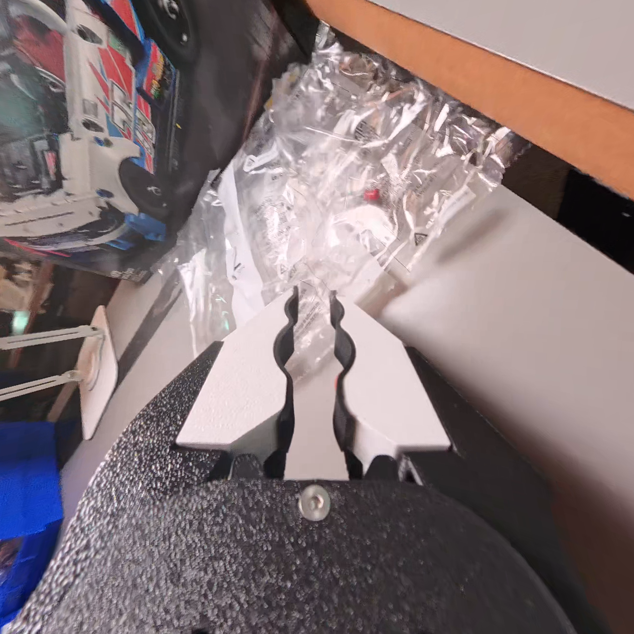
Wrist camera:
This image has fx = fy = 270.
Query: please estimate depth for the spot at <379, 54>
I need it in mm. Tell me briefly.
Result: Measured from the camera, the spot at <379, 54> is 163 millimeters away.
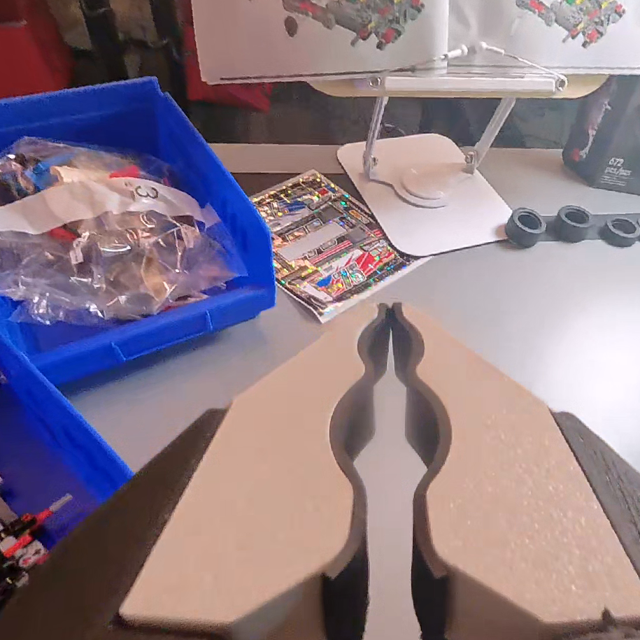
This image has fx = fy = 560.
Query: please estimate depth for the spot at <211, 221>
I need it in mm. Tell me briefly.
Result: Measured from the camera, the spot at <211, 221> is 568 millimeters away.
